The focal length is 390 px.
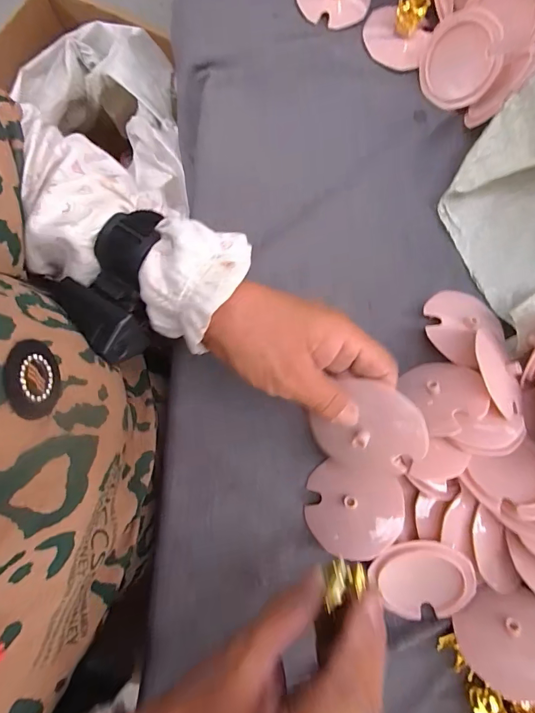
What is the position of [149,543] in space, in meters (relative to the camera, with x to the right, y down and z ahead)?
(-0.105, 0.167, 0.355)

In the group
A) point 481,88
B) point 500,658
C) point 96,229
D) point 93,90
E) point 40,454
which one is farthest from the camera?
point 93,90

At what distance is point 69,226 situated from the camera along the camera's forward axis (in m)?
0.241

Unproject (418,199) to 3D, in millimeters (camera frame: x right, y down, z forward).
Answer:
(146, -152, 369)

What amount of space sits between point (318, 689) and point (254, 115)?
448 millimetres

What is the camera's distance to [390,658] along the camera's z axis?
12.37 inches

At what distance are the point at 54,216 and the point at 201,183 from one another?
18.1cm

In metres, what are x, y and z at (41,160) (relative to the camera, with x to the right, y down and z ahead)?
(-0.145, -0.126, 0.250)

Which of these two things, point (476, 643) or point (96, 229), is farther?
point (476, 643)

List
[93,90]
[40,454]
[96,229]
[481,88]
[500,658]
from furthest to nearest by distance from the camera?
[93,90]
[481,88]
[500,658]
[96,229]
[40,454]

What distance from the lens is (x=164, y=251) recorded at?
0.234 metres

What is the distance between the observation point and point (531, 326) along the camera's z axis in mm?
328

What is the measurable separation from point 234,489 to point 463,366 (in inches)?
8.71

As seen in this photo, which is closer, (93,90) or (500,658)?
(500,658)

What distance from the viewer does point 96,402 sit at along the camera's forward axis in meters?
0.231

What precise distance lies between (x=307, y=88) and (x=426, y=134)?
129 mm

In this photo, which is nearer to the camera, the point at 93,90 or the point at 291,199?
the point at 291,199

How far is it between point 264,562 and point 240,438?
0.321 ft

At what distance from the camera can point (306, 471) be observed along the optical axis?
0.332 m

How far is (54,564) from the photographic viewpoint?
0.218m

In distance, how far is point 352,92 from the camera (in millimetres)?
389

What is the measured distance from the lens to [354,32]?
40.0cm

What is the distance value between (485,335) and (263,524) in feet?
0.822
